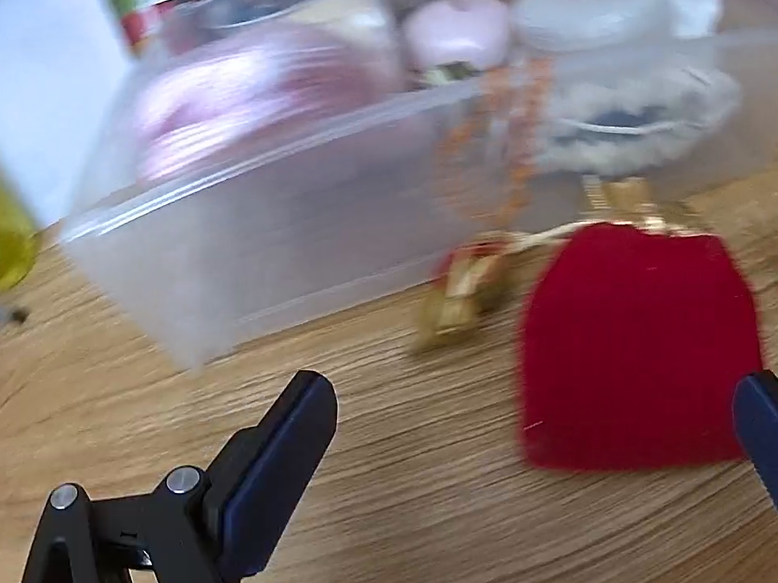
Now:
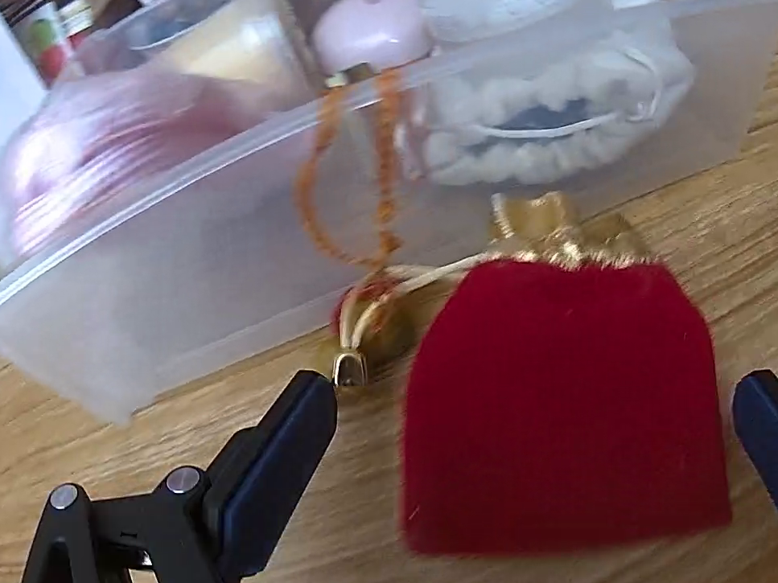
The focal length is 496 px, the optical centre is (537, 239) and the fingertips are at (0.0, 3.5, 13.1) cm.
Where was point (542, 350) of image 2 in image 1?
[637, 295]
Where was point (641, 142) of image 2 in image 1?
[699, 146]
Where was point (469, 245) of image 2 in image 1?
[563, 217]
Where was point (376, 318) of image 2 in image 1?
[489, 270]
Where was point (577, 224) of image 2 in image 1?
[656, 203]
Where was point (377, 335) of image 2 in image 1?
[485, 288]
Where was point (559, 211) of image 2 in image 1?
[642, 191]
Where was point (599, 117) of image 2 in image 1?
[670, 122]
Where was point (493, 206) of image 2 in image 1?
[584, 184]
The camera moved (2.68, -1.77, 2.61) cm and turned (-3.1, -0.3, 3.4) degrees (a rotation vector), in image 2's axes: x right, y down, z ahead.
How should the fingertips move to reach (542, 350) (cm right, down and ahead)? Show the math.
Match in image 1: (637, 295)
Lens distortion: small
Corrected for the turn = (637, 295) rotated by (3.1, 0.3, -3.4) degrees = (642, 262)
Shift in x = 642 − 542 = 100 px
Pixels from centre = 642 − 537 = 105 px
Depth = (focal length × move right − pixels from centre × move ahead) ÷ shift = (496 × 2.68 − 105 × 2.61) ÷ 100 = (1329.28 − 274.05) ÷ 100 = 1055.23 ÷ 100 = 10.6 cm
Right of the camera = (x − centre x) × depth ÷ focal length = (542 − 537) × 10.6 ÷ 496 = 0.1 cm
Down from the camera = (y − centre y) × depth ÷ focal length = (350 − 239) × 10.6 ÷ 496 = 2.4 cm
Offset = (right, down, depth) − fingertips = (0.1, 2.4, 10.6) − (0.0, 3.5, 13.1) = (0.1, -1.1, -2.5) cm
Between the fingers? maybe
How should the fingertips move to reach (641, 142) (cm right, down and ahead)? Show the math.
Match in image 1: (699, 146)
Lens distortion: too large to triangulate
Estimated depth ≈ 14.4 cm
Right of the camera = (x − centre x) × depth ÷ focal length = (641 − 537) × 14.4 ÷ 496 = 3.0 cm
Down from the camera = (y − centre y) × depth ÷ focal length = (142 − 239) × 14.4 ÷ 496 = -2.8 cm
Offset = (right, down, depth) − fingertips = (3.0, -2.8, 14.4) − (0.0, 3.5, 13.1) = (3.0, -6.3, 1.3) cm
Between the fingers? no
